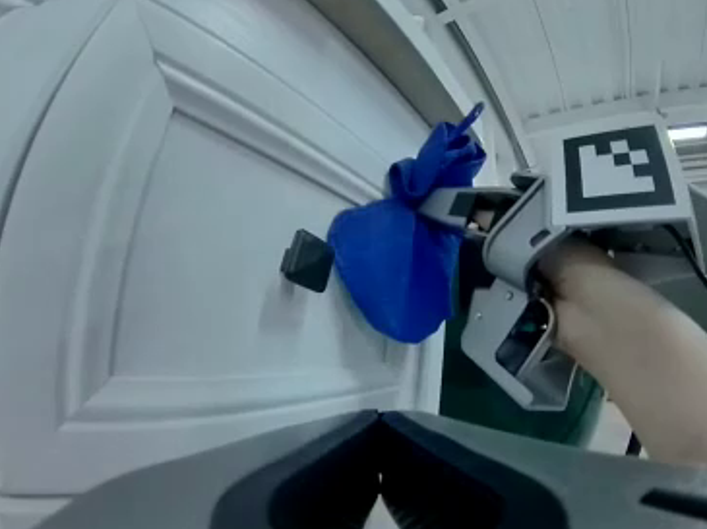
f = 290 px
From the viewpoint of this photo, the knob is 15.5 centimetres away.
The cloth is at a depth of 21.9 centimetres.
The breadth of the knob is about 2.9 centimetres.
